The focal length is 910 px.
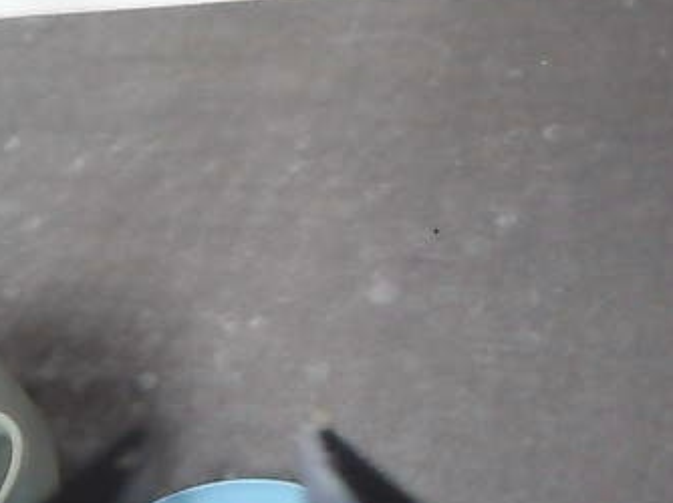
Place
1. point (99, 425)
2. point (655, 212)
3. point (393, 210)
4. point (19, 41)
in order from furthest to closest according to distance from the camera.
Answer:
point (19, 41) > point (393, 210) > point (655, 212) > point (99, 425)

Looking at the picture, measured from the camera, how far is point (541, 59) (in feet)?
2.168

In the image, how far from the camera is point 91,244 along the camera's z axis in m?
0.617

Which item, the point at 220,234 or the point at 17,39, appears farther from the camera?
the point at 17,39

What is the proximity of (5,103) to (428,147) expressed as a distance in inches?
15.30

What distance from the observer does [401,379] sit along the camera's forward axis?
48.9 centimetres

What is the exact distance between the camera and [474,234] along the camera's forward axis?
554 millimetres

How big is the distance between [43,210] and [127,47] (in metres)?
0.214

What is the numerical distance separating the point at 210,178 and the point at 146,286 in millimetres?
106

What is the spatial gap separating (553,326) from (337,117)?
0.245m

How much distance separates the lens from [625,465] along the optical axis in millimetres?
433

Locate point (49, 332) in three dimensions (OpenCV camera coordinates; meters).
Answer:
(-0.182, 0.052, 0.562)

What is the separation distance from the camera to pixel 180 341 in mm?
537

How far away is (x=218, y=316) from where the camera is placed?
0.546m

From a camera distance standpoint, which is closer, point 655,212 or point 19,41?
point 655,212

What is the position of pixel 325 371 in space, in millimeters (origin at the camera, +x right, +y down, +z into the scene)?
(-6, 66, 501)

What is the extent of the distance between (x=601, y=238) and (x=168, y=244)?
0.269m

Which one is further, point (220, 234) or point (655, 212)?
point (220, 234)

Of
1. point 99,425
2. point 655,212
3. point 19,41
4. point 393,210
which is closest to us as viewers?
point 99,425

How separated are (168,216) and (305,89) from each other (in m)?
0.154

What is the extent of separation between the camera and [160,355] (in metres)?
0.531

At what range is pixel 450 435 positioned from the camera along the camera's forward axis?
45.9cm

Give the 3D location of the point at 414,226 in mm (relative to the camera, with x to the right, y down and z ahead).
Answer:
(47, -15, 568)
